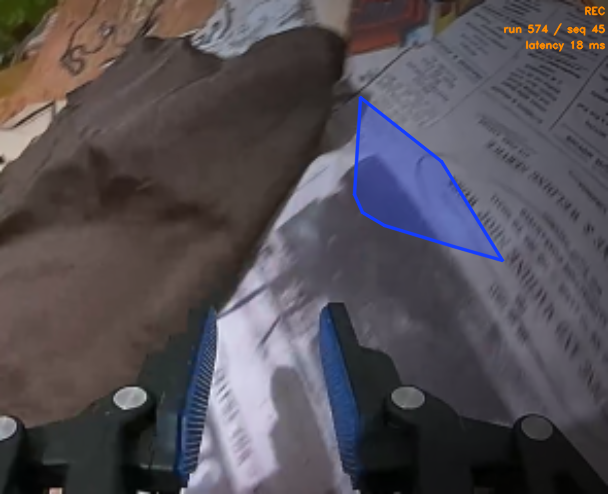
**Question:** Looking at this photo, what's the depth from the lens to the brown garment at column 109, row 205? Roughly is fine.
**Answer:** 20 centimetres.

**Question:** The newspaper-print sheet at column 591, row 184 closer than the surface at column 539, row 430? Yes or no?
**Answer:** No.

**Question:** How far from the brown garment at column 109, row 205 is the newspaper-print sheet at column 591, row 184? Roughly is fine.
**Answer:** 21 centimetres.

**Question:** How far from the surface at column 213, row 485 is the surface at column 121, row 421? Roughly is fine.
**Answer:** 9 centimetres.

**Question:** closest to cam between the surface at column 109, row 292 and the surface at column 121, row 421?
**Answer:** The surface at column 121, row 421.

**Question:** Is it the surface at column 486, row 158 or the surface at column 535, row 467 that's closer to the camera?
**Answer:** The surface at column 535, row 467.

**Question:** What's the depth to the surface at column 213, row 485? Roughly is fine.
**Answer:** 14 centimetres.

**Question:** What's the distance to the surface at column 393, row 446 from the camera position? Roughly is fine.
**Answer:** 7 centimetres.

